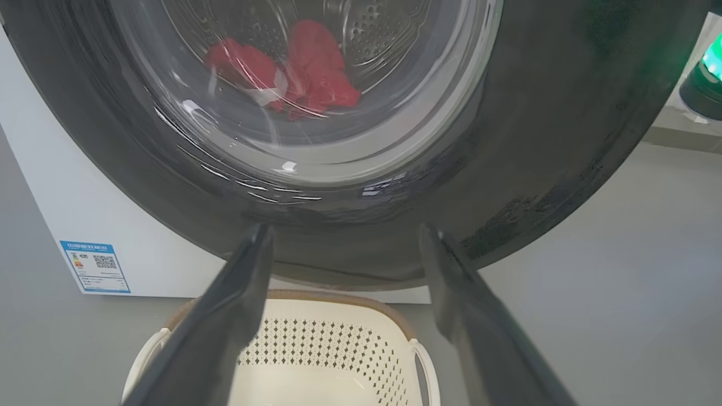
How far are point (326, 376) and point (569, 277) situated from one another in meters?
0.52

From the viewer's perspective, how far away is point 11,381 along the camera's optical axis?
0.47 m

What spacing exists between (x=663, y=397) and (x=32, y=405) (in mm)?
900

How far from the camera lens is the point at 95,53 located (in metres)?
0.30

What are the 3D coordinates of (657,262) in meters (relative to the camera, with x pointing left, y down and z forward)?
(-0.646, 0.129, 0.839)

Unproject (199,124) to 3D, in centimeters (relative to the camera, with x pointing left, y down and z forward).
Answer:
(16.4, -7.8, 36.4)

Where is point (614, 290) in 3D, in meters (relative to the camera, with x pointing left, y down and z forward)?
(-0.495, 0.171, 0.757)

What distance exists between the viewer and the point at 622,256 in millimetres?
834

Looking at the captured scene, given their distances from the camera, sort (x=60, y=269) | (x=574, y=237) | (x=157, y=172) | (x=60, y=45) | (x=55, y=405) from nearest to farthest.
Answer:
(x=60, y=45)
(x=157, y=172)
(x=55, y=405)
(x=60, y=269)
(x=574, y=237)

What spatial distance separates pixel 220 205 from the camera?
38.7 cm

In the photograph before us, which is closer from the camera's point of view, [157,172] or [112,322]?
[157,172]

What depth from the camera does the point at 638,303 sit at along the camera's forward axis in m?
0.74

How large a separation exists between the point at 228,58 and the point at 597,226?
893mm

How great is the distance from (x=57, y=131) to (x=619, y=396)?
2.735ft

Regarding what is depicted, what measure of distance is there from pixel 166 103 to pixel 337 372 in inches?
16.55

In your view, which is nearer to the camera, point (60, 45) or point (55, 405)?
point (60, 45)

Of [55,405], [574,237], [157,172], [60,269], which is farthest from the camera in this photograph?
[574,237]

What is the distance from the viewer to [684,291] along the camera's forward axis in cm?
78.1

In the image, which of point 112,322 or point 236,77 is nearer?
point 236,77

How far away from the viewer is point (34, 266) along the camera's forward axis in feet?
1.96

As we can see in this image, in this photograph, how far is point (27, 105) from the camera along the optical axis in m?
0.35

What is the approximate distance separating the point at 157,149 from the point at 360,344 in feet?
1.17

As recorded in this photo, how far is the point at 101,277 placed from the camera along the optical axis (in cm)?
53.9
